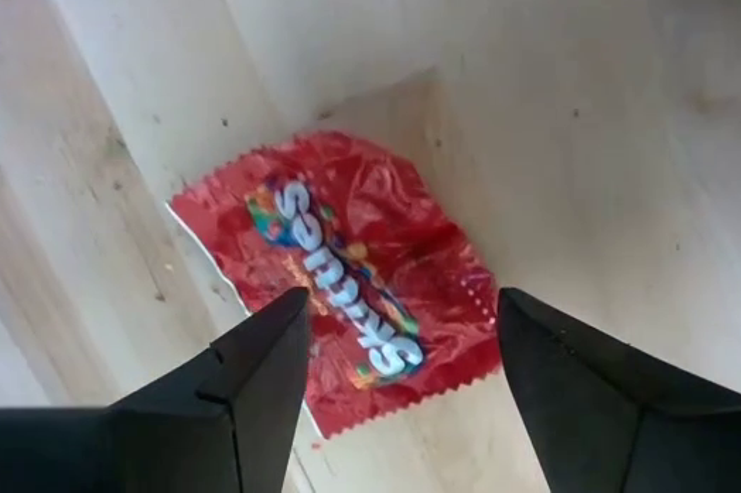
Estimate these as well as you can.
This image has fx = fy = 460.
Question: Tell me whether the jaws would still fall short of the red candy packet located at [333, 280] once pushed 3cm along their axis.
Answer: no

Question: aligned with the red candy packet located at [333, 280] within 0.9cm?
Answer: no

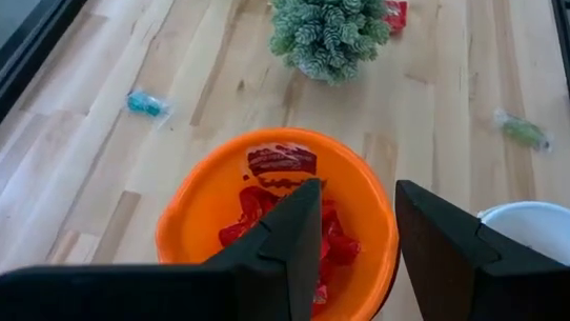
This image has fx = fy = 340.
Question: Tell me whether the jaws would still fall short of the orange bowl located at [200, 211] once pushed 20cm along their axis.
Answer: no

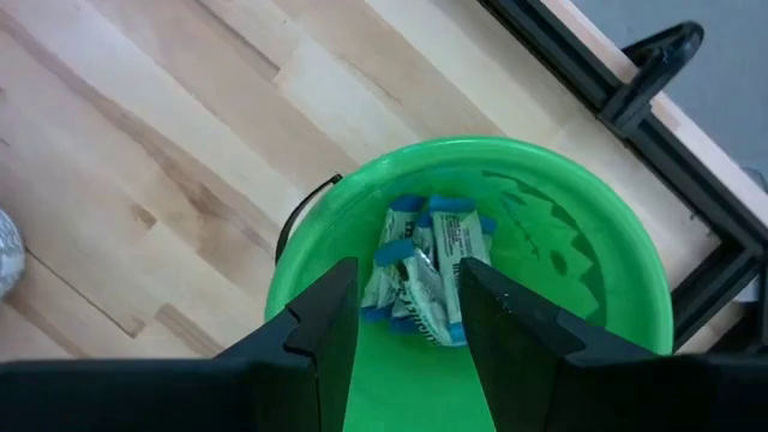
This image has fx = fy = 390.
Question: Tell me whether the jaws would still fall short of the green bucket located at [589, 259] once pushed 4cm along their axis.
Answer: yes

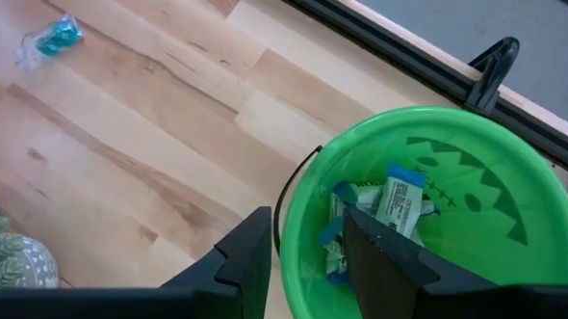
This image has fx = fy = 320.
Question: Tell me whether the jaws would still fall short of the green bucket located at [518, 194] once pushed 10cm along their axis.
Answer: no

